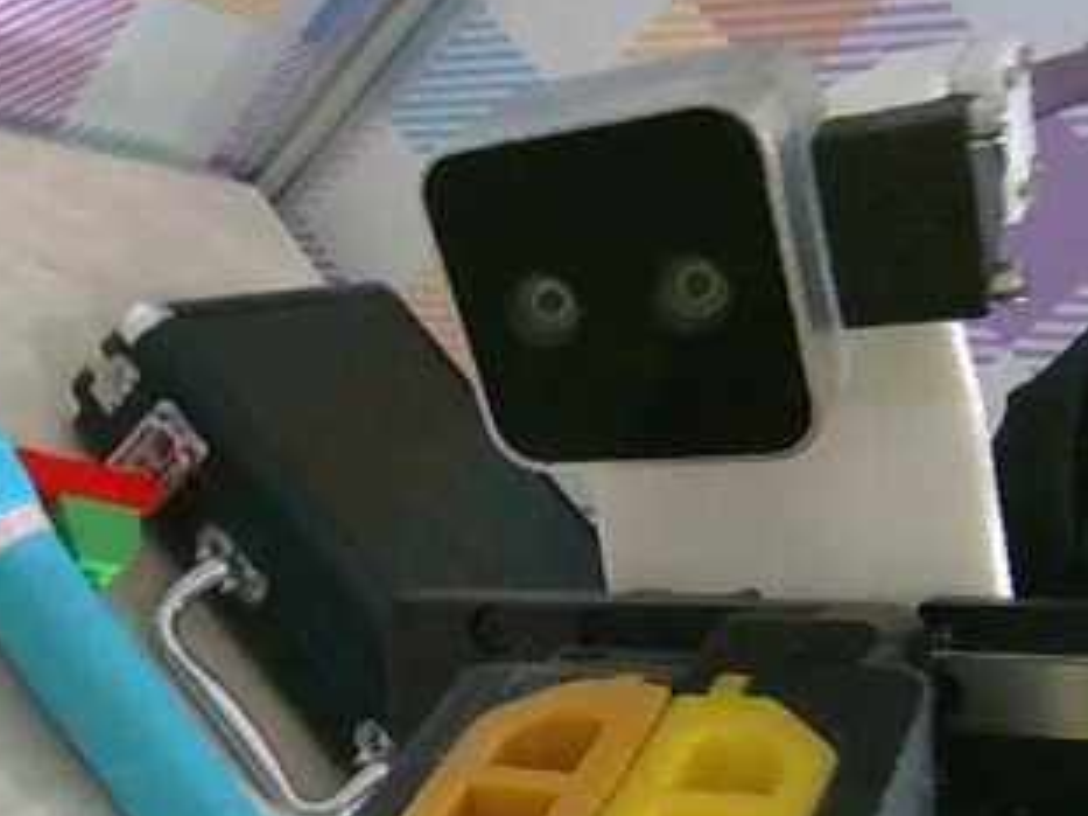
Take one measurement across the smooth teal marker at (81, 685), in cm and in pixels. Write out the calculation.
Real size ≈ 3.6 cm
Edges: (49, 712), (139, 640)
Size in pixels = √((139 − 49)² + (712 − 640)²) = 115 px
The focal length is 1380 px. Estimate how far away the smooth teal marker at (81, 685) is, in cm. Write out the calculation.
Distance from the camera = focal length × real size / size in pixels = 1380 × 3.6 / 115 = 43.2 cm
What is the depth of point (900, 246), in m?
0.15
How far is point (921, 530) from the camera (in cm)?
16.5
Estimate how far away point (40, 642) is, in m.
0.43
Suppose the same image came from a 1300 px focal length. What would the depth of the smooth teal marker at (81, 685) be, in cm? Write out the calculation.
Distance from the camera = focal length × real size / size in pixels = 1300 × 3.6 / 115 = 40.7 cm
